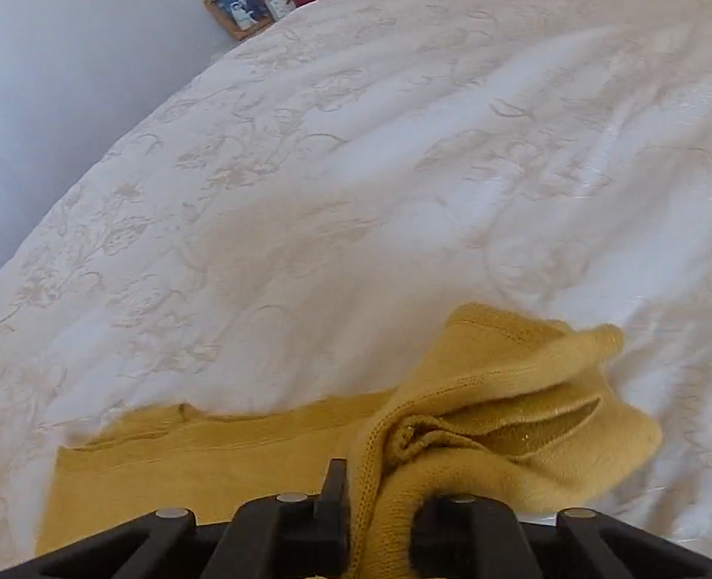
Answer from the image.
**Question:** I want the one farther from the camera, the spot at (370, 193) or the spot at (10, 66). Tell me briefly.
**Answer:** Looks like the spot at (10, 66).

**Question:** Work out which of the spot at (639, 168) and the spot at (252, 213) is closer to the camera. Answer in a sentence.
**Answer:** It's the spot at (639, 168).

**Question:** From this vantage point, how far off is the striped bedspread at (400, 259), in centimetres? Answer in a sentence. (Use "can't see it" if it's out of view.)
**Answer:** can't see it

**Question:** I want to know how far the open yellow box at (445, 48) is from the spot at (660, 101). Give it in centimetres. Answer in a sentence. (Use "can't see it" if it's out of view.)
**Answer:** can't see it

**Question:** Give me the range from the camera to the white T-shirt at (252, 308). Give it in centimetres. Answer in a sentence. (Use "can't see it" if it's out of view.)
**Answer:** can't see it

